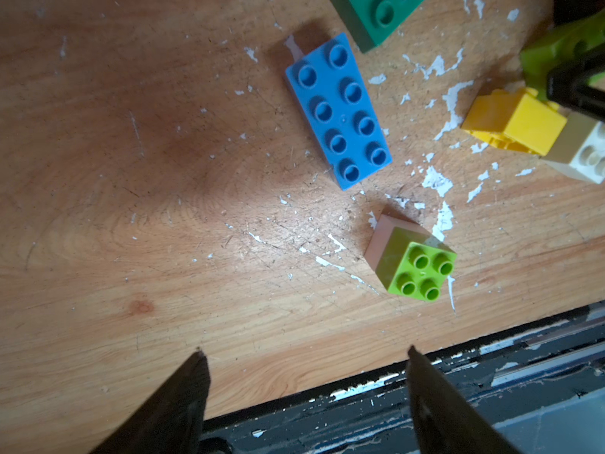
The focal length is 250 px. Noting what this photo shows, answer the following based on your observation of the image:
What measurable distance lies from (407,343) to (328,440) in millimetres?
128

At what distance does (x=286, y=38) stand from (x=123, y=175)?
0.111 meters

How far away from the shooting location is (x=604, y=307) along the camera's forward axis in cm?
24.2

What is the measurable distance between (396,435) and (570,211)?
0.819 feet

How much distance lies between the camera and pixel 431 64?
14.0 cm

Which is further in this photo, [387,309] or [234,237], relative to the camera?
[387,309]

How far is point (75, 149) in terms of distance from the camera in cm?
13.2

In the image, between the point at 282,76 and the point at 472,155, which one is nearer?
the point at 282,76

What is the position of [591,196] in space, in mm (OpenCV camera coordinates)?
(217, -21, 189)

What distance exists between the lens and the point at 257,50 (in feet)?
0.416

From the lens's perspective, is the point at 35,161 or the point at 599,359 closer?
the point at 35,161

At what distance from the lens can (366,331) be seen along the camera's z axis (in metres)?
0.207

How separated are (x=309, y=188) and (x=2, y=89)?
6.11 inches

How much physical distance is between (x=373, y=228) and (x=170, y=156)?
0.430 ft

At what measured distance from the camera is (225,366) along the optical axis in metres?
0.201

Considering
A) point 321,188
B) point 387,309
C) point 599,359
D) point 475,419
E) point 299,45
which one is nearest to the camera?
point 475,419

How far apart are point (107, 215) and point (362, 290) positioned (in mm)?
170

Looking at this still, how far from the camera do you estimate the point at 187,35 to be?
0.121m

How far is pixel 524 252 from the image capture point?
199mm

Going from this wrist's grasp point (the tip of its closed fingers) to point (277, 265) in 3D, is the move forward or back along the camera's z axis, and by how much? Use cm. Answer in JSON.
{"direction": "forward", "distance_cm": 7.7}

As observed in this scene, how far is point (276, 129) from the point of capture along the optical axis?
142 millimetres

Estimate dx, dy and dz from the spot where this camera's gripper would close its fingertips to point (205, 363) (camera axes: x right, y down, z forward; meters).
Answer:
(-0.037, 0.000, 0.001)

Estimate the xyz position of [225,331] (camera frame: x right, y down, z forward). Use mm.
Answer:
(-56, 71, 188)

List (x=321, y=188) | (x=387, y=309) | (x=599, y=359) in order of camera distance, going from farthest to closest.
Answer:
(x=599, y=359)
(x=387, y=309)
(x=321, y=188)

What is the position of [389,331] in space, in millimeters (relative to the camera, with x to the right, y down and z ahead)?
(71, 80, 210)

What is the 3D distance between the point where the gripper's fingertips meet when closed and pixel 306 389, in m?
0.156

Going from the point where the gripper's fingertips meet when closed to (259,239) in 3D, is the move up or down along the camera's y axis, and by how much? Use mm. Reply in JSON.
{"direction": "up", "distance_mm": 41}
